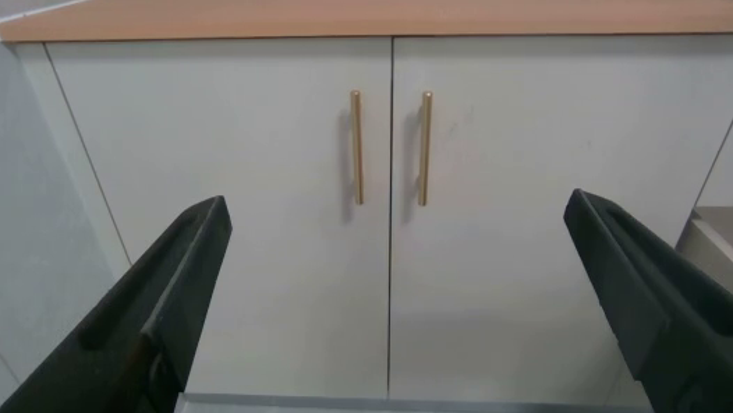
Q: i need the depth for the spot at 211,179
Give it in cm.
A: 60.1 cm
Q: Along the viewing direction, how far away is the spot at 521,236, in cm?
A: 63.0 cm
Q: How far away from the viewer does the spot at 92,253 sit, in cm?
A: 65.1 cm
Q: depth check: the spot at 278,76 vs the spot at 445,336, which is farther
A: the spot at 445,336
Q: Could you estimate how far the spot at 684,34 is from the camera, in cm?
A: 48.0 cm
Q: What's the depth to the spot at 505,265, in cm?
A: 66.1 cm
Q: What distance is there between the spot at 211,179 and the spot at 92,253, in cm?
A: 22.3 cm
